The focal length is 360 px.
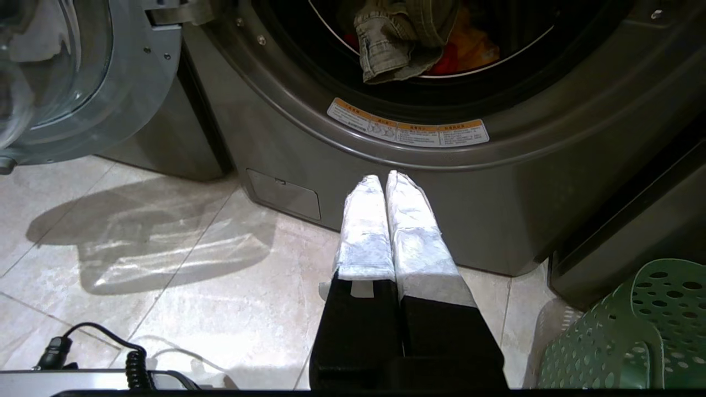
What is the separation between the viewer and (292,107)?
549mm

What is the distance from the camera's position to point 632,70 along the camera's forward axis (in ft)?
1.225

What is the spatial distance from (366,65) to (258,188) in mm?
387

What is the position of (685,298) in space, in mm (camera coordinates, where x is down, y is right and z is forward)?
(133, 446, 478)

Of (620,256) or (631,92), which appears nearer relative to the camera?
(631,92)

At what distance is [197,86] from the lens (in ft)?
2.237

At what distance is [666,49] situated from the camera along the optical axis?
348 mm

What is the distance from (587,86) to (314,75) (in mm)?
348

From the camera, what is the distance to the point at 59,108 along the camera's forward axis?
0.451 meters

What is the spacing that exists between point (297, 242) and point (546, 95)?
557 millimetres

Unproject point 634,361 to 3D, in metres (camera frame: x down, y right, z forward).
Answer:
(0.166, 0.286, 0.362)

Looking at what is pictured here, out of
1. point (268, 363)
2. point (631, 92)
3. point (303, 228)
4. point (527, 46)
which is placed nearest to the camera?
point (631, 92)

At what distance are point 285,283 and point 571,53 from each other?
615mm

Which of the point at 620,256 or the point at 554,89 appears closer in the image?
the point at 554,89

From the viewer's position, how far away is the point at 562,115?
17.06 inches

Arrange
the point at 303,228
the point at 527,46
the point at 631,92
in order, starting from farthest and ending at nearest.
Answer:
the point at 303,228
the point at 527,46
the point at 631,92

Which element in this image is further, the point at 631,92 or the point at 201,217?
the point at 201,217

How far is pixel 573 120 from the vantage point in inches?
16.71

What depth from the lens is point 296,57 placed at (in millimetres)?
505

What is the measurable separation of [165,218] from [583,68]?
2.743ft

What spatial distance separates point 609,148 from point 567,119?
5.9cm

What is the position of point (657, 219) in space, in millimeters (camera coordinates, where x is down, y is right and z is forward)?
(27, 414, 484)

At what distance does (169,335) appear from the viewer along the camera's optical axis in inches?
26.62
